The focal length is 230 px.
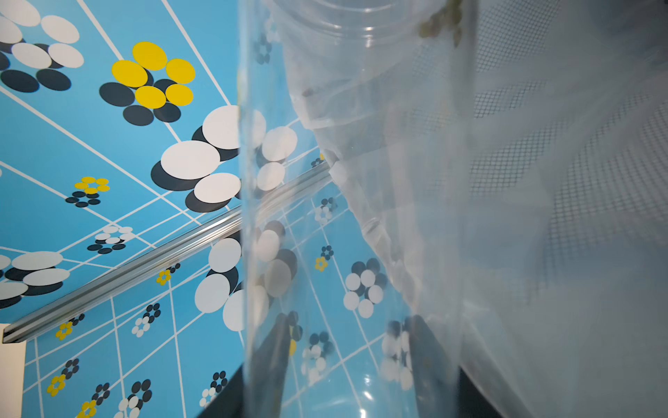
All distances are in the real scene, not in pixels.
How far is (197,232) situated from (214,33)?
42.2 cm

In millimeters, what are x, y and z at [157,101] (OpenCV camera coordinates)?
(-276, -129, 341)

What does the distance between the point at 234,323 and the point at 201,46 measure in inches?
18.59

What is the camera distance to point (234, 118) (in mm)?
424

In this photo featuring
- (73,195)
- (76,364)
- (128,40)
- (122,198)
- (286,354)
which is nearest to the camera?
(286,354)

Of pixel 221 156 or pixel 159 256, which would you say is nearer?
pixel 221 156

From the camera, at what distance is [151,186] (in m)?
0.435

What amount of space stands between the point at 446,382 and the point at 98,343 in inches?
28.67

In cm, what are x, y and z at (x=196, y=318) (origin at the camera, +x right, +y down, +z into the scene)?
(-31.5, 24.0, 49.1)

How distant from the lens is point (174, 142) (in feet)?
1.307

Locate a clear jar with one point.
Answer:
(354, 216)

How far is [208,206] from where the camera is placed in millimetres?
549

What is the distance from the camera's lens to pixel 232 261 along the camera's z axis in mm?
538

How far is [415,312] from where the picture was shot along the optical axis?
17.0cm

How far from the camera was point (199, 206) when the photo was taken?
0.532 metres

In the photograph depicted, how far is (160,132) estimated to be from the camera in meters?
0.375

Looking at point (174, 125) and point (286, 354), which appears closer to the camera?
point (286, 354)
